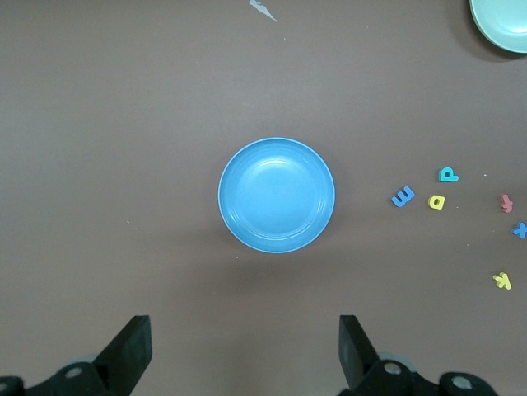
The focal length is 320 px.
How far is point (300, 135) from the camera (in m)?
0.55
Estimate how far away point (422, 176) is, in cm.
56.0
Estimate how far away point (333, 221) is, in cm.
57.1
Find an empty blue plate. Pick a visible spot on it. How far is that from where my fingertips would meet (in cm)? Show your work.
Where the fingertips would meet: pixel (246, 322), depth ≈ 16.4 cm
Empty blue plate: pixel (277, 195), depth ≈ 55.7 cm
Ahead = object depth - fingertip depth = 55.7 - 16.4 = 39.3 cm
Right of the fingertips ≈ 3.1 cm
Down from the fingertips ≈ -7.4 cm
Total distance = sqrt(ahead^2 + right^2 + down^2) = sqrt(39.3^2 + 3.1^2 + (-7.4)^2) = 40.1 cm
